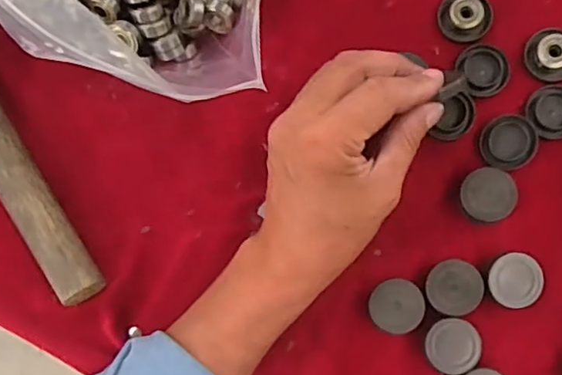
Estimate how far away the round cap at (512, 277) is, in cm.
34.7
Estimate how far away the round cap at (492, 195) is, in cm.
35.2
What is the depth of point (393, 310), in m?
0.344
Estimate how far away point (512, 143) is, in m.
0.348
